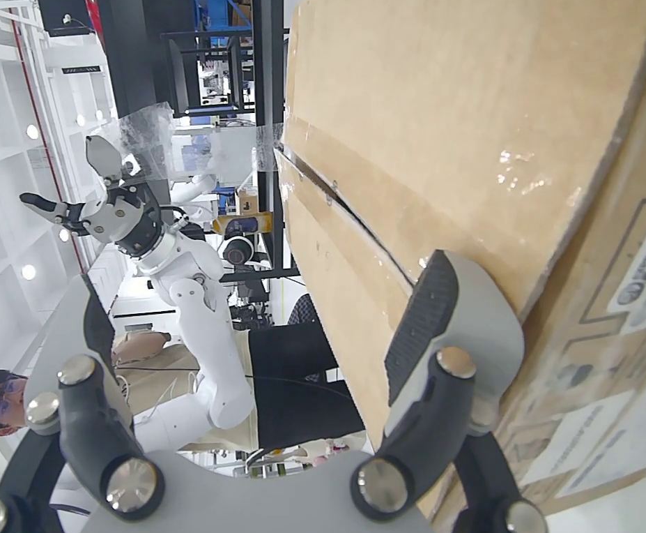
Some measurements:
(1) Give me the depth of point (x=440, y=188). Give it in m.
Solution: roughly 0.120 m
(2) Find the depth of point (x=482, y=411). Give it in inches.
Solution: roughly 3.2 in
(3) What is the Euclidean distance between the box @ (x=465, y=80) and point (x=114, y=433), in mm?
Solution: roughly 128 mm
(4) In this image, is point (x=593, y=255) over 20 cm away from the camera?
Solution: no
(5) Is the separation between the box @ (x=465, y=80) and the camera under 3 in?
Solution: no
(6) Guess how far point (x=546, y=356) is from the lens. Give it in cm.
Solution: roughly 10.5 cm
